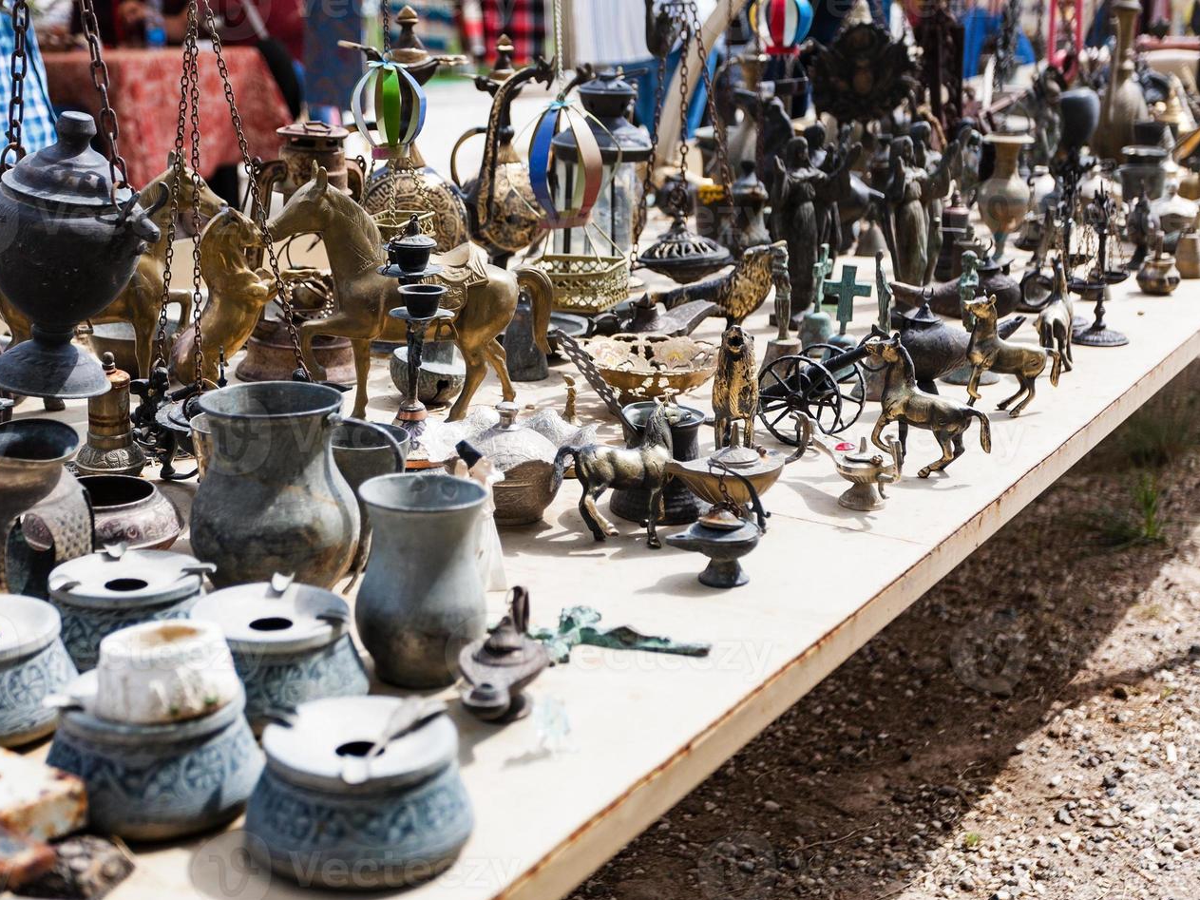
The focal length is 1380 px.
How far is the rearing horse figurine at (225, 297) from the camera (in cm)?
270.7
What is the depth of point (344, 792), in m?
1.386
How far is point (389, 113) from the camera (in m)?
3.328
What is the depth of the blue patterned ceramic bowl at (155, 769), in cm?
145.5
